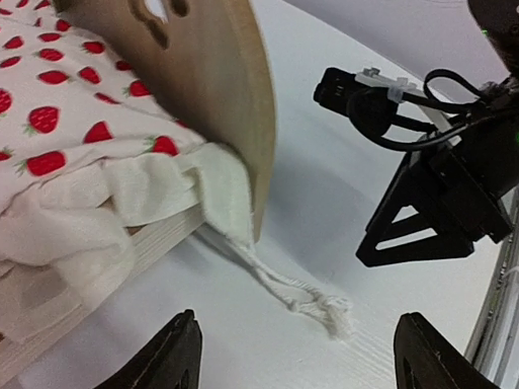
the headboard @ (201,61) approach depth from fingertips	98 mm
side offset from the fingertips to the headboard	47 mm left
